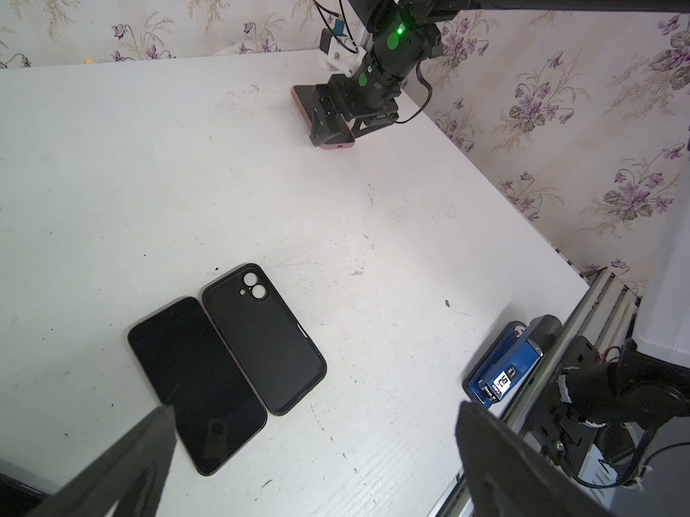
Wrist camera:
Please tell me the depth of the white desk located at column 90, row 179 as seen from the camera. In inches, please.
~12.8 inches.
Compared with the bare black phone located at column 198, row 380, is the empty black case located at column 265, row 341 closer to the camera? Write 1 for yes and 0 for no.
0
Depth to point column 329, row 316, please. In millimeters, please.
~359 millimeters.
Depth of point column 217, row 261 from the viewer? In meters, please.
~0.338 meters.
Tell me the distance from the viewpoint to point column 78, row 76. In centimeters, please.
~39.0 centimeters.
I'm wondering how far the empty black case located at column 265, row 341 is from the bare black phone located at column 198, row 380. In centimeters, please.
~7.3 centimeters.
